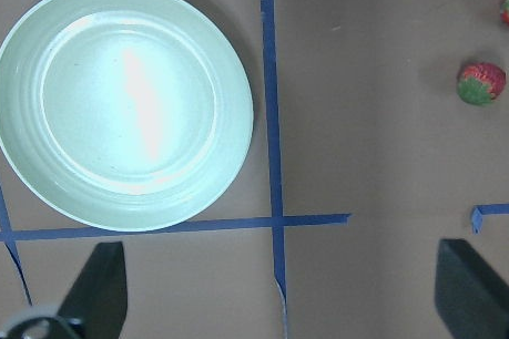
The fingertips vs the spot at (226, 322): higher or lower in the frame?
higher

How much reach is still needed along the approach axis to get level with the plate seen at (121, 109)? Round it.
25 cm

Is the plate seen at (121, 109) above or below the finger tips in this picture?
above

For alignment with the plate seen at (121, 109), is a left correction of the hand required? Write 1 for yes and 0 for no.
1

